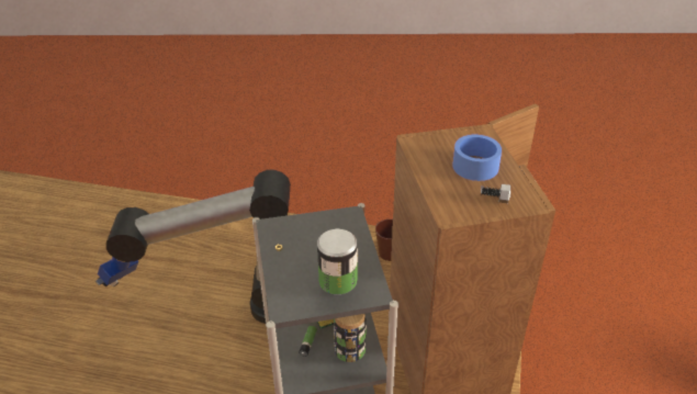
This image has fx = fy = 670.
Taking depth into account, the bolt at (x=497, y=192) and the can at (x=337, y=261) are 0.34 metres apart.
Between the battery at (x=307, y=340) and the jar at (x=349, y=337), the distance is 0.12 metres.
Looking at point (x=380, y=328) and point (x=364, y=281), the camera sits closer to point (x=364, y=281).
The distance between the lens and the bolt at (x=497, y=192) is 1.27 metres.
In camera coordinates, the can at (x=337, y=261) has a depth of 1.22 metres.
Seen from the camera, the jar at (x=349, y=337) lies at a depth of 1.39 metres.
